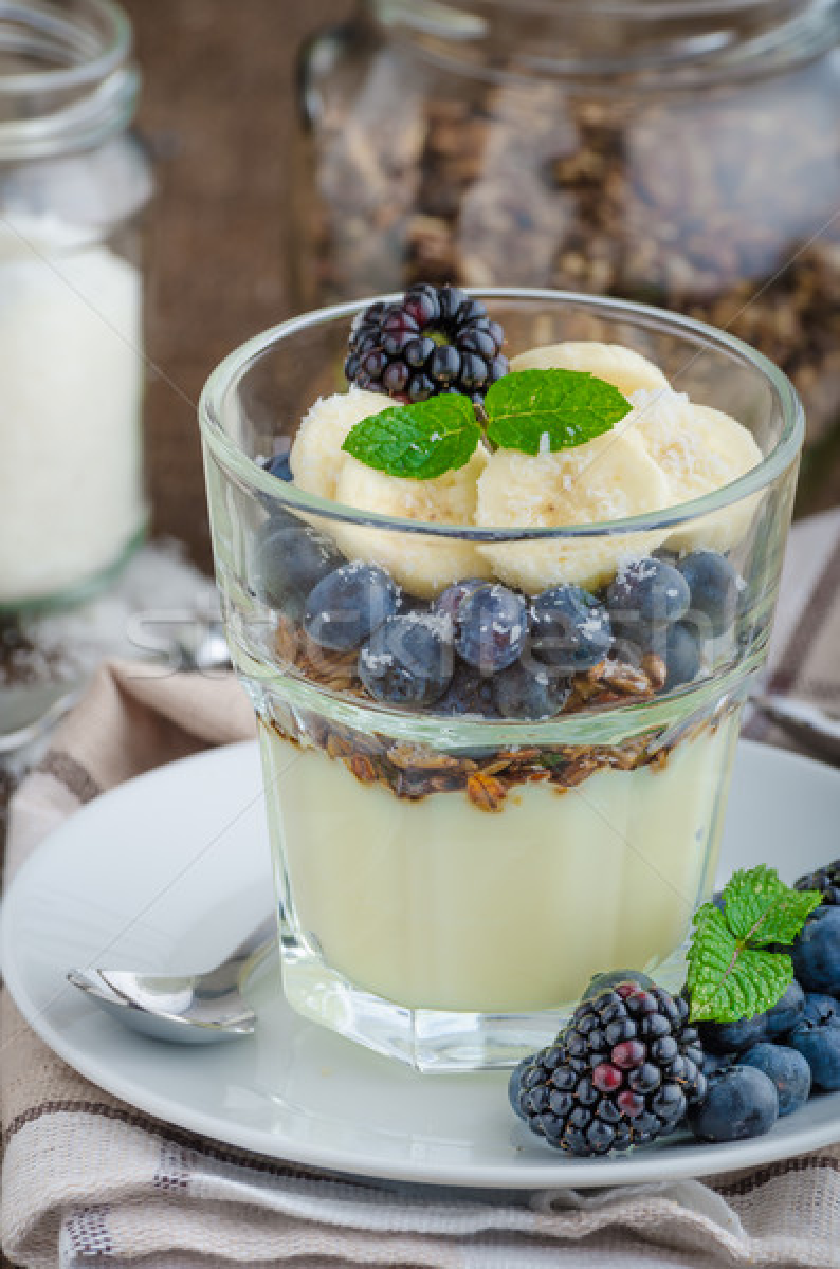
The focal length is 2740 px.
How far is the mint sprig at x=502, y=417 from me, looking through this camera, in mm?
about 373 millimeters
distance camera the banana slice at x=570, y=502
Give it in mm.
about 370 millimeters
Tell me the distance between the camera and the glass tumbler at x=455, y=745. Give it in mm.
about 369 millimeters
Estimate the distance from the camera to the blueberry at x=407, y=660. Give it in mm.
about 358 millimeters
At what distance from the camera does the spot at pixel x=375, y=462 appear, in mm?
about 371 millimeters
